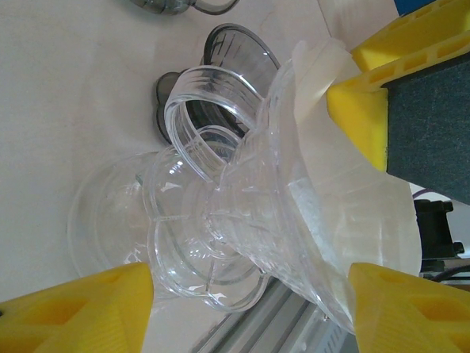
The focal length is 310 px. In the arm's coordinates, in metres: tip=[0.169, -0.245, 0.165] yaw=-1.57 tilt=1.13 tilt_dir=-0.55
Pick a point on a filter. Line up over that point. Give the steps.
Filter: pixel (347, 201)
Spot straight below the gripper: (62, 291)
Error right in the picture ≈ 0.050 m
Error up in the picture ≈ 0.033 m
Picture right, in the arm's axes = (cos(yaw), sin(yaw)) = (cos(-1.57), sin(-1.57)) = (0.001, -1.000)
Picture up, in the arm's axes = (-sin(yaw), cos(yaw)) = (1.000, 0.001)
Move = error right * picture right + error up * picture up = 0.050 * (0.001, -1.000) + 0.033 * (1.000, 0.001) = (0.033, -0.050) m
Goal = tip + move = (0.169, -0.245) + (0.033, -0.050) = (0.202, -0.295) m
Length of the move = sqrt(0.033^2 + (-0.050)^2) = 0.060 m
Already lined up (within 0.02 m)? 0.060 >= 0.02, so no
